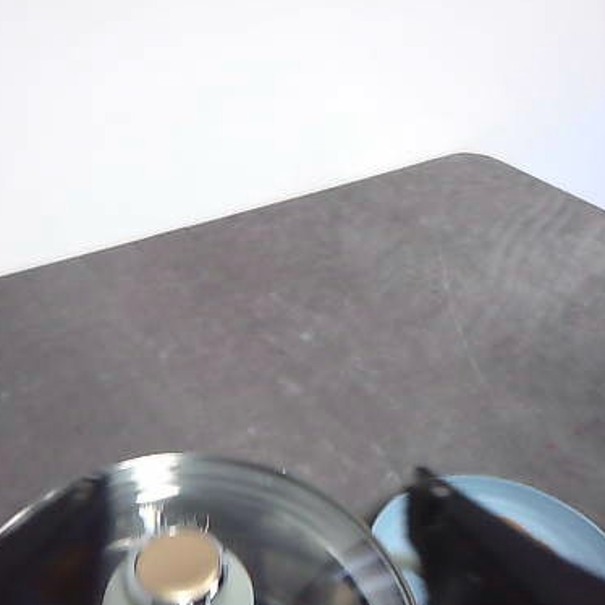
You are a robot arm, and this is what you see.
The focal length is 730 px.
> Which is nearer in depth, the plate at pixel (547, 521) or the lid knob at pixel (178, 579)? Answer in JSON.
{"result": "lid knob"}
